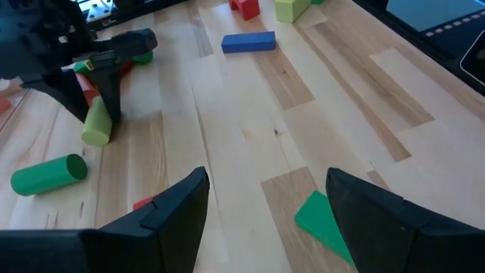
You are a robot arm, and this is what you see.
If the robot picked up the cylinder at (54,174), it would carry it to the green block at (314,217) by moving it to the right in the frame.
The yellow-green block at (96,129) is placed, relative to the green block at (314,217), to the left in this shot.
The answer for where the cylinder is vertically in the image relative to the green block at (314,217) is up.
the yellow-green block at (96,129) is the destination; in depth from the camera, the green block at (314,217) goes farther
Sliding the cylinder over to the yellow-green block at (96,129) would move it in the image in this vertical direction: up.
